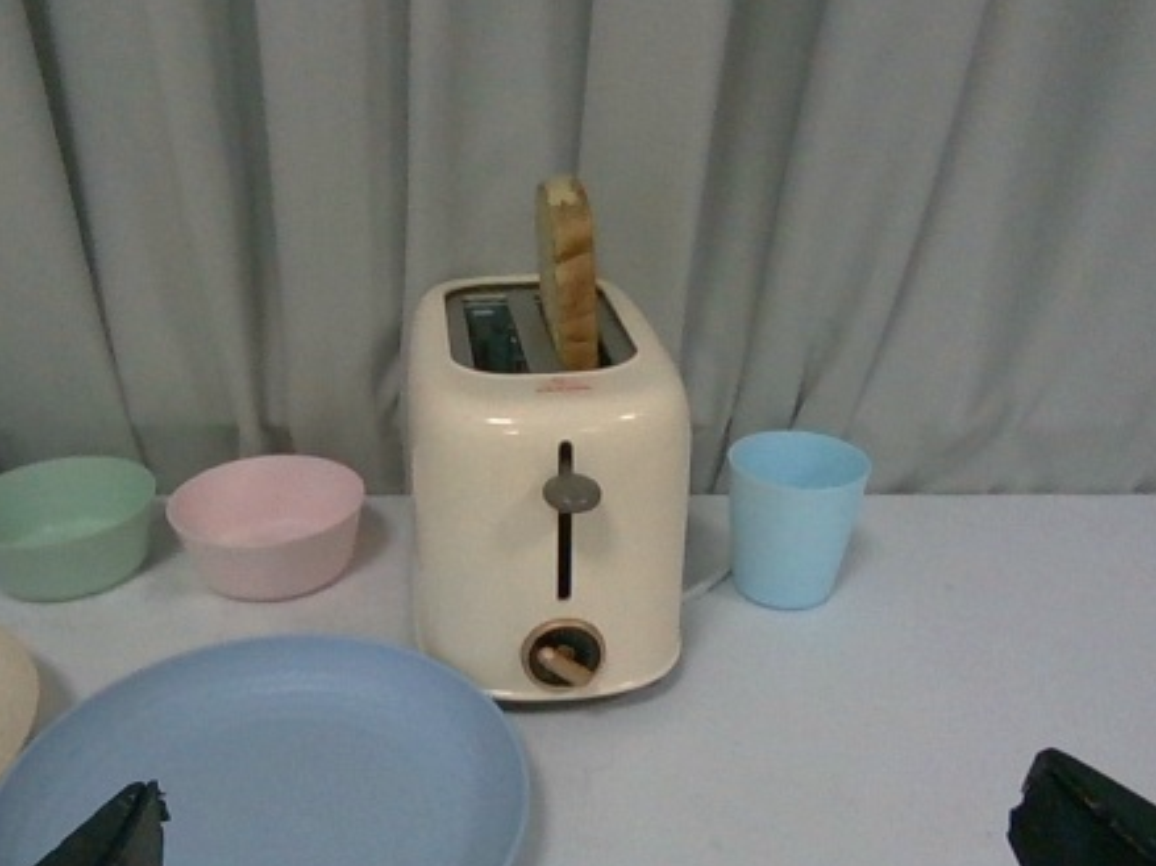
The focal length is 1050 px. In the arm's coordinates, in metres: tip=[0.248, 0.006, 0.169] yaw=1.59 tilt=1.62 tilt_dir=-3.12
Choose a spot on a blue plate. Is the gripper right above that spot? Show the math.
Blue plate: at (256, 819)
Spot straight below the gripper: below the image
Offset right in the image ≈ -0.105 m
Offset up in the image ≈ 0.271 m
Image right, in the arm's axes = (cos(yaw), sin(yaw)) = (cos(1.59), sin(1.59)) = (-0.019, 1.000)
Image up, in the arm's axes = (-sin(yaw), cos(yaw)) = (-1.000, -0.019)
Move = offset right × image right + offset up × image up = -0.105 × (-0.019, 1.000) + 0.271 × (-1.000, -0.019) = (-0.269, -0.110) m
Target = tip + move = (0.248, 0.006) + (-0.269, -0.110) = (-0.021, -0.104) m
Length of the move = √((-0.269)² + (-0.110)²) = 0.291 m
Lined up (within 0.02 m)? 0.291 ≥ 0.02, so no
